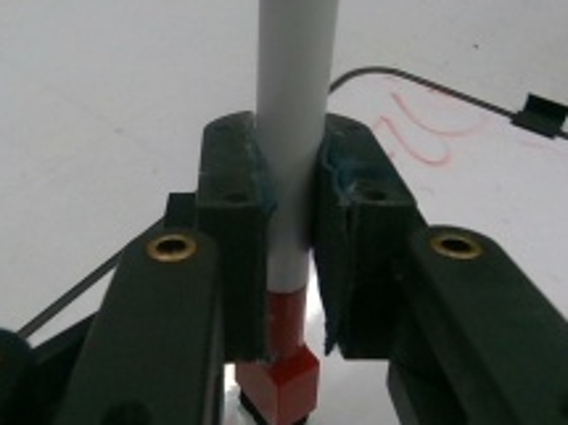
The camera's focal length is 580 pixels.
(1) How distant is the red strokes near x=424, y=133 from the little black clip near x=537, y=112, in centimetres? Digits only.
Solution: 4.8
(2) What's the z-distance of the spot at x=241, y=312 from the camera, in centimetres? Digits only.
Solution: 8.4
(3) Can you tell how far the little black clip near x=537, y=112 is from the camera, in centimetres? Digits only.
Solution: 22.3
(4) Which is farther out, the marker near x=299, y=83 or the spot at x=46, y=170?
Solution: spot at x=46, y=170
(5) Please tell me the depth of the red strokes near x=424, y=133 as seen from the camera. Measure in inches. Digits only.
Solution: 8.3
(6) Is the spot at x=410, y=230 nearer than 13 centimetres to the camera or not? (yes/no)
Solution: yes
